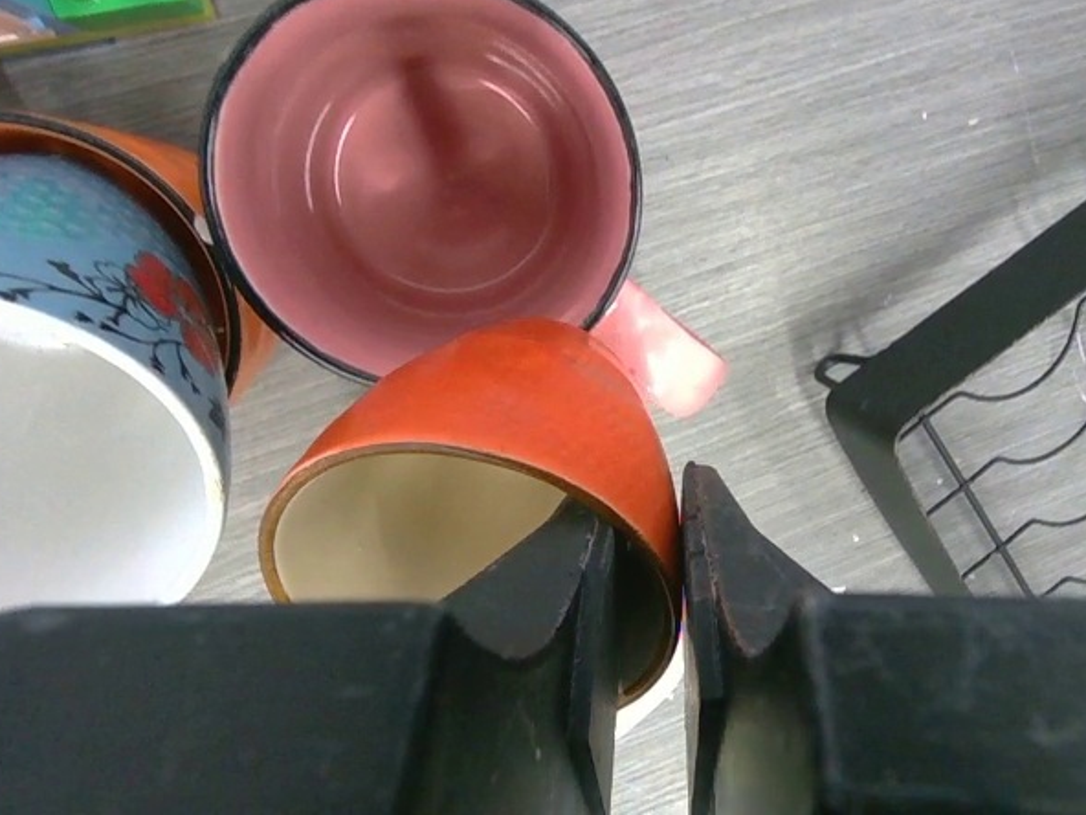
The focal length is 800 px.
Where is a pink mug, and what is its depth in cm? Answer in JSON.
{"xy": [421, 158], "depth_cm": 26.2}
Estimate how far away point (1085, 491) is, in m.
0.336
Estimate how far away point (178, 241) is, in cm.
18.6
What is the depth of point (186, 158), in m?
0.223
